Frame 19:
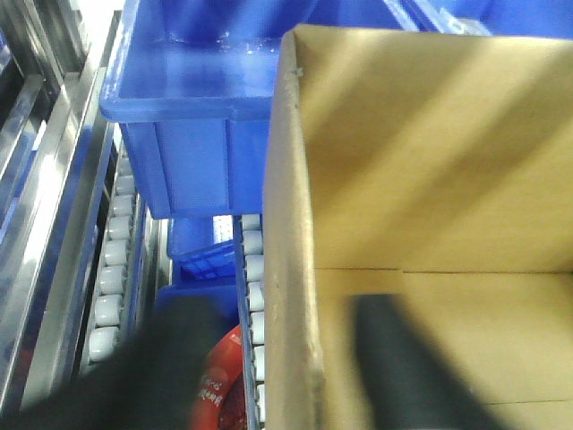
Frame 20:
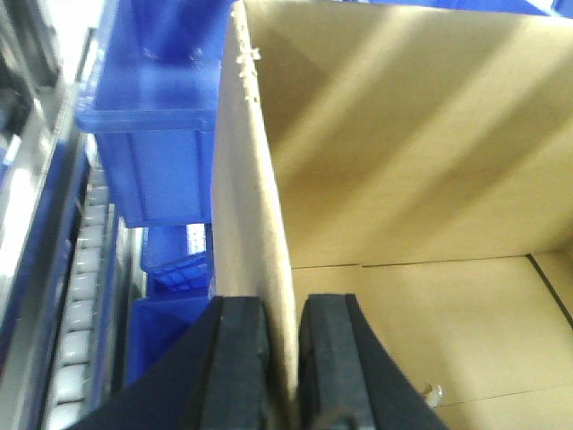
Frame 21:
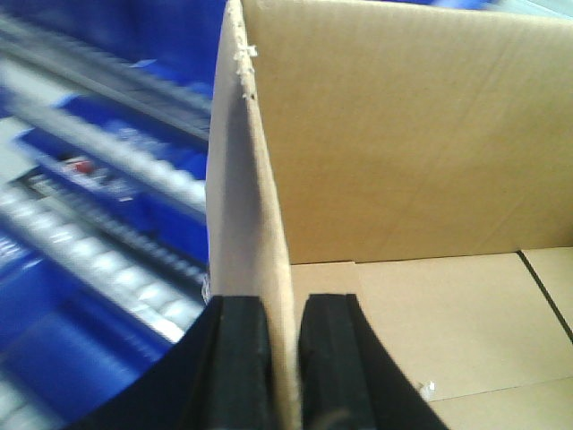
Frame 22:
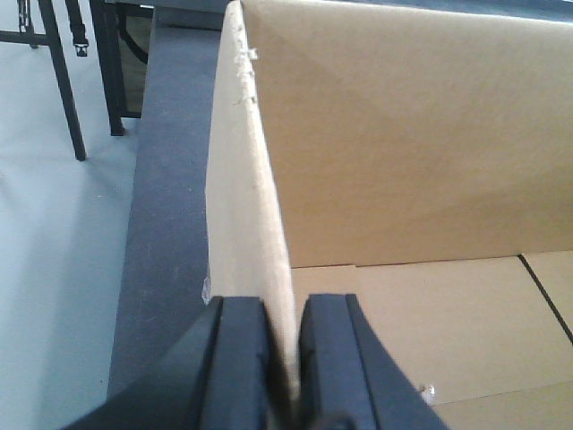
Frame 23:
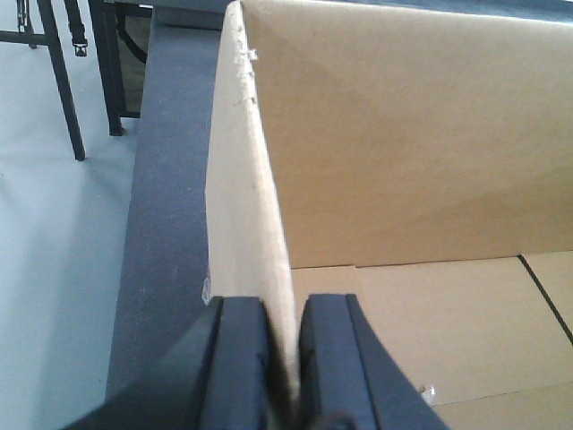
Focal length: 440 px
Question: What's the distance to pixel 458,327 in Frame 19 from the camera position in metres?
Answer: 0.400 metres

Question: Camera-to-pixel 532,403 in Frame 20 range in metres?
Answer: 0.339 metres

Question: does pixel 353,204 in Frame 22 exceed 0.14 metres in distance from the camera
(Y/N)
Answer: Y

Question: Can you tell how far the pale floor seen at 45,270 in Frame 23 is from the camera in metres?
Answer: 1.402 metres

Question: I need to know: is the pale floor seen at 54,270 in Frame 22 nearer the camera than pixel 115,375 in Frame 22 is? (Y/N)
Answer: N

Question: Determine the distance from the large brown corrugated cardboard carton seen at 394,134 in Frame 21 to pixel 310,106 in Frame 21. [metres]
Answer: 0.062 metres

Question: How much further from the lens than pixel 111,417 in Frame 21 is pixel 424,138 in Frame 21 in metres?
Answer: 0.208 metres

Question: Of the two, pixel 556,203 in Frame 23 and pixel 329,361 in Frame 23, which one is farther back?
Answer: pixel 556,203 in Frame 23

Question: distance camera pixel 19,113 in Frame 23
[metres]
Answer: 1.834 metres

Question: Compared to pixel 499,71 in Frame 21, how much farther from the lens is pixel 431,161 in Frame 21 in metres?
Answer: 0.048 metres

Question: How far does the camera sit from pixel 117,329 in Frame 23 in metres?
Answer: 0.429 metres

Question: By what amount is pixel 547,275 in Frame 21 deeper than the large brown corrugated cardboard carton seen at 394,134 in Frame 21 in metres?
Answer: 0.135 metres

